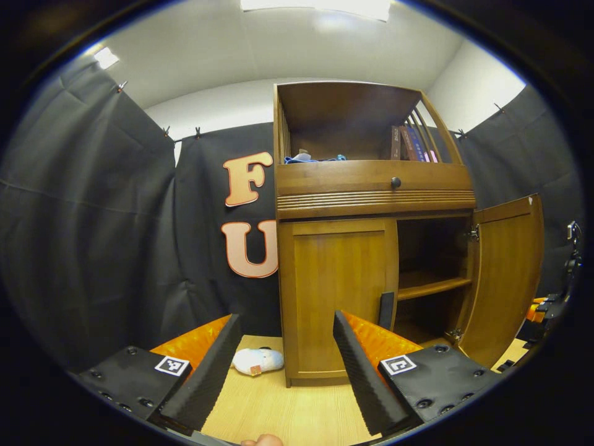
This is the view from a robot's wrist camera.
Give a pixel on the shoe cabinet, and its distance along the optical axis in centimeters. Don't guess: give 'absent' if it isn't shown. (374, 186), 44cm
The spot at pixel (148, 178) is how far from the camera? Round it. It's about 77cm away.
